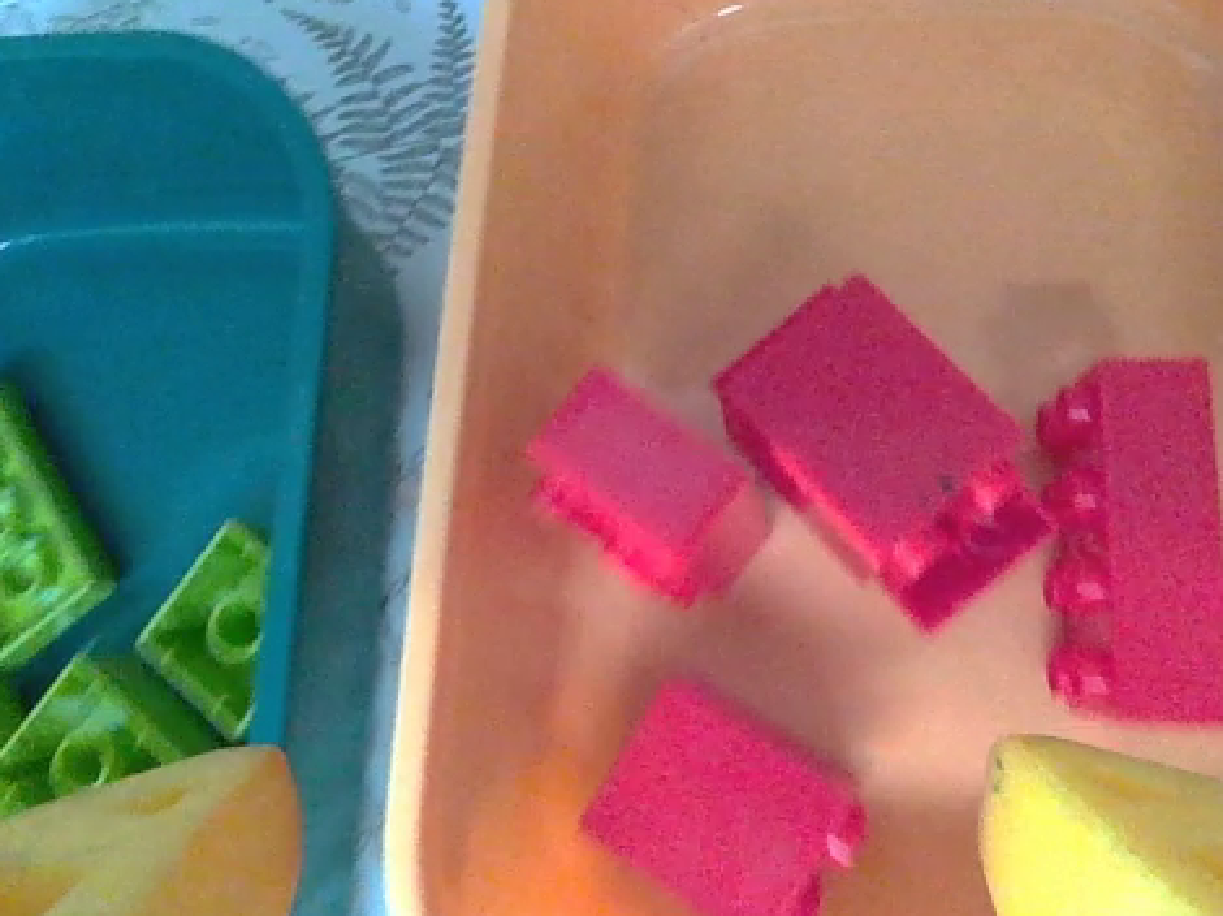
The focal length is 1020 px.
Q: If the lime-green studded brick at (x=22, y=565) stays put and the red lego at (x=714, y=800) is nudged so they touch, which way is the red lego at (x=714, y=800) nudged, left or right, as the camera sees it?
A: Left.
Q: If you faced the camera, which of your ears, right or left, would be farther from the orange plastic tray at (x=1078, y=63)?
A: Right.
